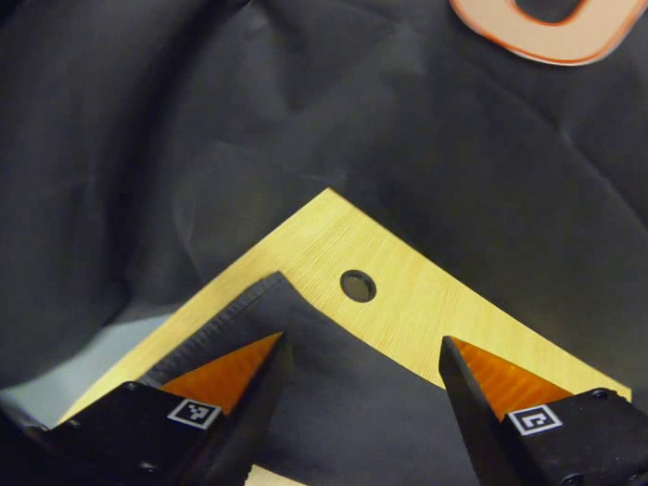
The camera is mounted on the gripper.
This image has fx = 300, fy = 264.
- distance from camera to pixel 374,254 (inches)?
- ~18.8 inches
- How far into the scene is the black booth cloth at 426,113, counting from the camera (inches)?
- ~14.1 inches
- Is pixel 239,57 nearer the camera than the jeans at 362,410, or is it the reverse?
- the jeans at 362,410
